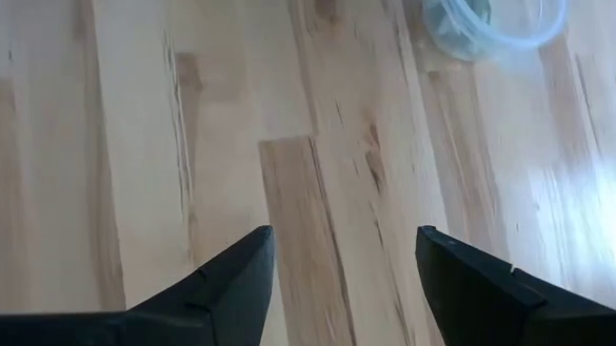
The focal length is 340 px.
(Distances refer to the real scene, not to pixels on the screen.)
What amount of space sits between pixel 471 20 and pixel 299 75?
12.0cm

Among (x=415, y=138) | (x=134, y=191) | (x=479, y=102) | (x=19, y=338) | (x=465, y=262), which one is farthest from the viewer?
(x=479, y=102)

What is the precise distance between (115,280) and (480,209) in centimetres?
25.4

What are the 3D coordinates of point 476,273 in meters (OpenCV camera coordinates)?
(0.036, 0.022, 0.072)

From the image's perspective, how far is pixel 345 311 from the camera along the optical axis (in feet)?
0.73

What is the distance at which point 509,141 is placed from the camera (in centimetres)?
27.9

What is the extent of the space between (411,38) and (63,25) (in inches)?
9.30

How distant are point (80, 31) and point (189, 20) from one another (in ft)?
0.21

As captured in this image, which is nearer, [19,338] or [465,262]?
[19,338]

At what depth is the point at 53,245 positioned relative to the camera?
187 millimetres

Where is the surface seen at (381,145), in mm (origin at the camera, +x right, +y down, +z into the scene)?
(54, -20, 248)

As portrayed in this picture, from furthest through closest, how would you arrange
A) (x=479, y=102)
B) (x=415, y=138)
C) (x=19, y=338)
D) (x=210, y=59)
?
(x=479, y=102)
(x=415, y=138)
(x=210, y=59)
(x=19, y=338)

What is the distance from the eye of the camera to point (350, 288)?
0.739 ft

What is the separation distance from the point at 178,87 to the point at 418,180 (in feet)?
0.58

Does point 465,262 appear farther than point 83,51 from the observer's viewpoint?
No

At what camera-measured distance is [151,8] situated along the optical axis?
221 millimetres

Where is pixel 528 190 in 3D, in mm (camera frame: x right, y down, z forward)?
(182, 15, 276)

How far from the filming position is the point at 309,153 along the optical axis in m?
0.23

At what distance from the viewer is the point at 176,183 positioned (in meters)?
0.21

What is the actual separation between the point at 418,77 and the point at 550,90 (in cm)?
13.5

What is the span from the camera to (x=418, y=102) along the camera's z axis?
26.3cm

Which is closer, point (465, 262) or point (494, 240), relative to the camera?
point (465, 262)

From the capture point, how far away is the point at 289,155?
0.23 m
